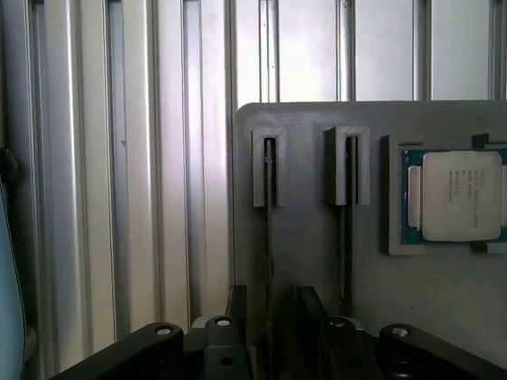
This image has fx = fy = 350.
<question>would the square silver processor chip at x=462, y=184 be more than 0.05 m across
a) Yes
b) No</question>
<answer>b</answer>
<question>Where along the depth axis is the square silver processor chip at x=462, y=184, counting from the camera?
a) 0.08 m
b) 0.34 m
c) 0.16 m
d) 0.04 m</question>
<answer>c</answer>
